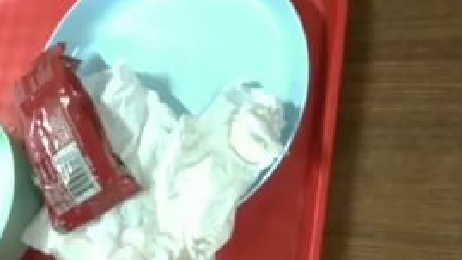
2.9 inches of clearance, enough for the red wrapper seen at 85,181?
yep
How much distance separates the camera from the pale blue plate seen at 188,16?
0.362 meters
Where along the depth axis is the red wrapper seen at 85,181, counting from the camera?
0.317 meters
